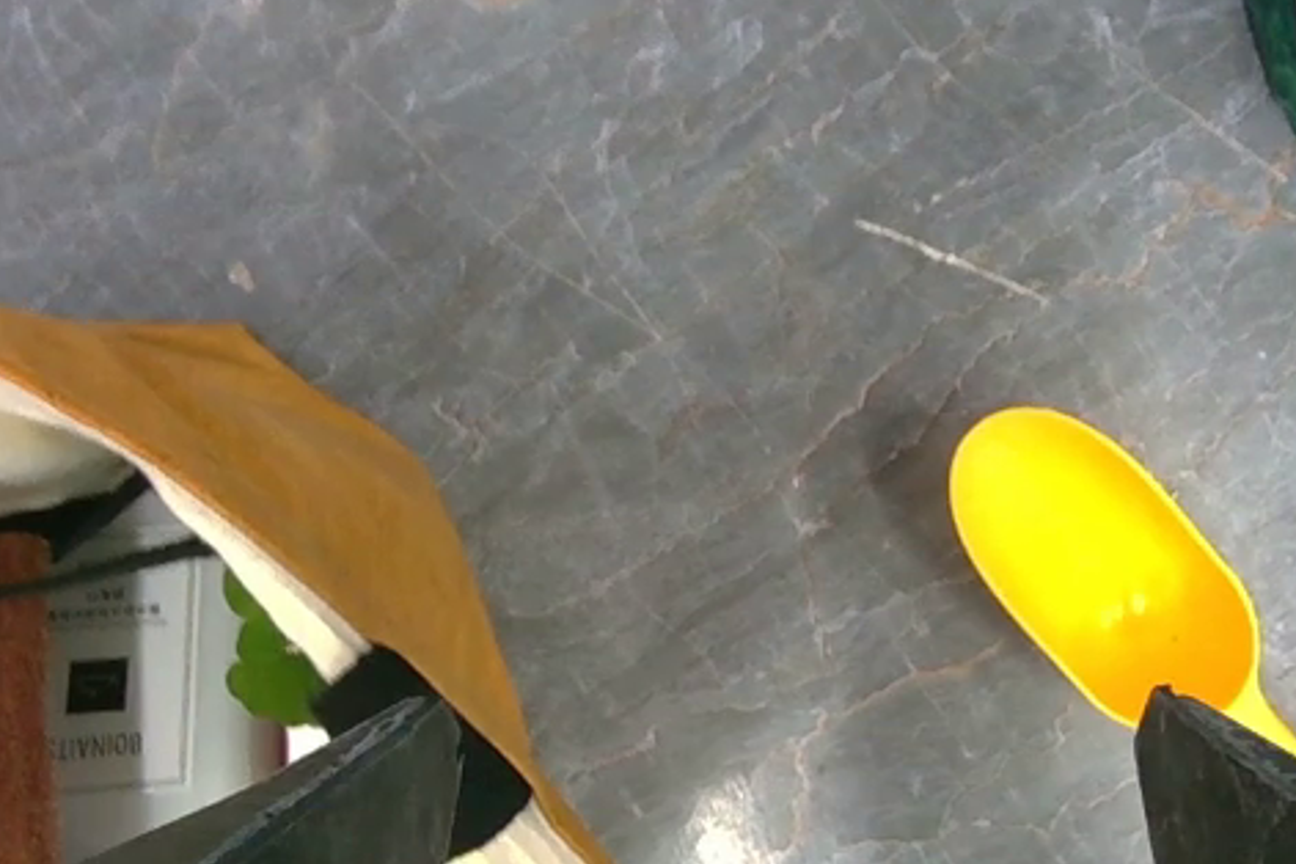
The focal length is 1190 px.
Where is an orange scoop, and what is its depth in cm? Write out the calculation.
Location: (1121, 592)
Edge pixels: (1061, 666), (1206, 544)
Size in pixels = √((1206 − 1061)² + (666 − 544)²) = 189 px
Physical size ≈ 6.0 cm
Distance from the camera = focal length × physical size / size in pixels = 1190 × 6.0 / 189 = 37.8 cm
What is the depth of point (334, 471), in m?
0.239
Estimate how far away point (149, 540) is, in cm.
32.1
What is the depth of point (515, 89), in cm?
38.0
